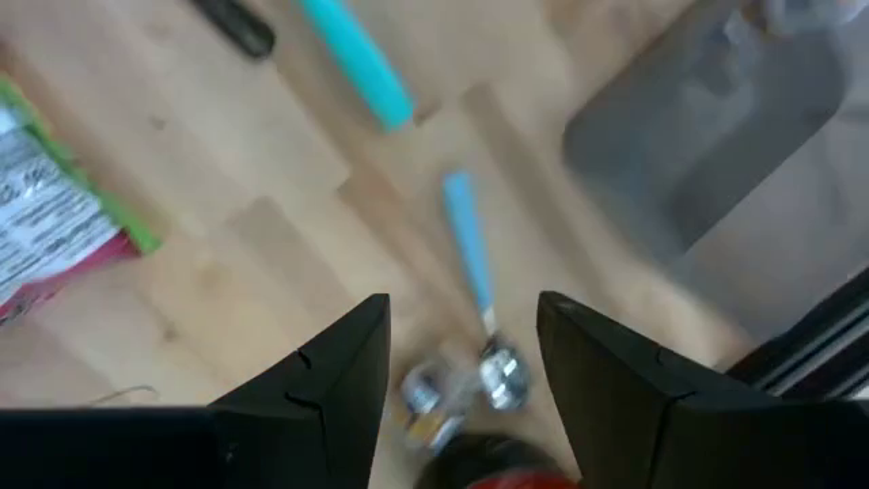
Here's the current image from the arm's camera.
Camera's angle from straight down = 20°
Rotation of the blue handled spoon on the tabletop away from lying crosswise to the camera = 72°
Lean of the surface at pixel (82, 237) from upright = 60°
